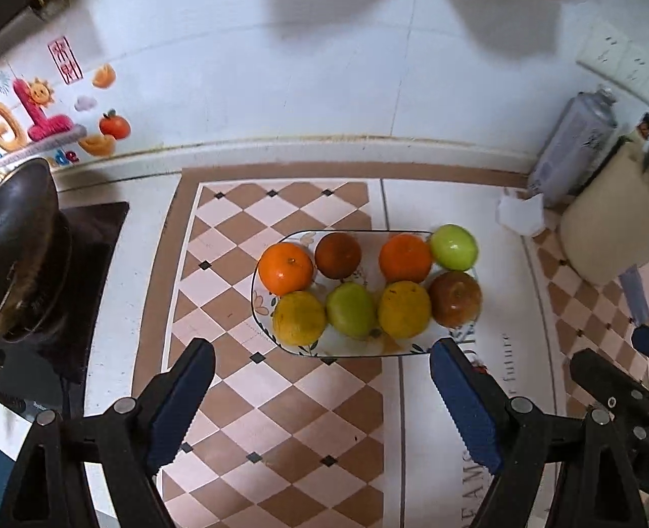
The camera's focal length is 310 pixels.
From the camera, how far is pixel (435, 96)? Roughly is fine.
38 centimetres
Where along the depth axis is pixel (341, 166), counting from the camera? Roughly is fine.
49 centimetres
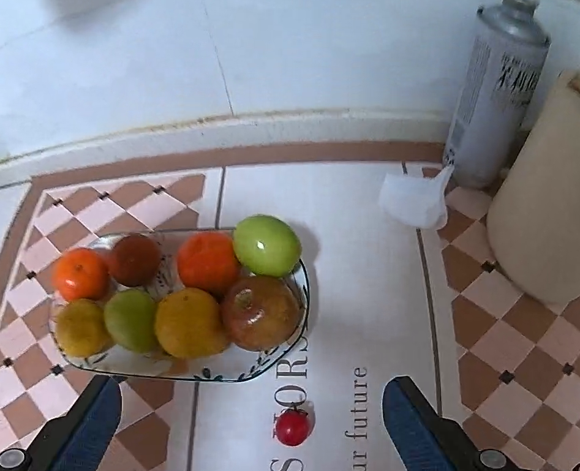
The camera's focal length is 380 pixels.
From the camera, how far is pixel (124, 412)? Roughly is fine.
32 centimetres
Where along the depth axis is pixel (127, 148), counting from the camera? Roughly is fine.
49 centimetres
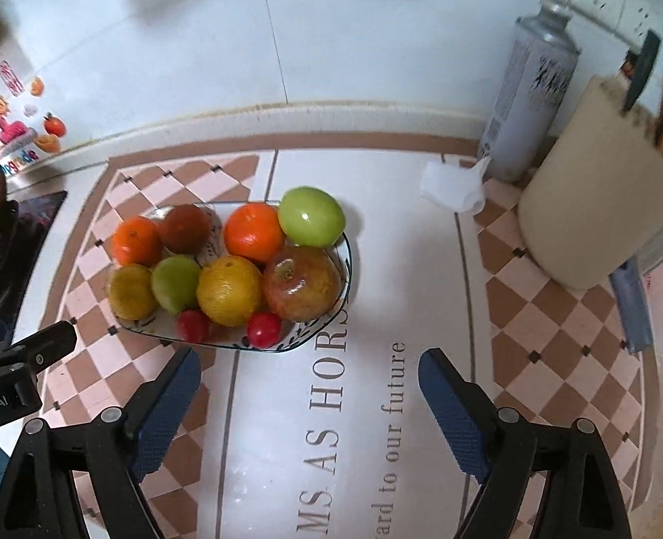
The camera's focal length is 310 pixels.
From the camera, how far is pixel (377, 194)? Roughly is fine.
36 centimetres
Where along the depth axis is pixel (430, 258), counting from the camera? Roughly is fine.
32 centimetres
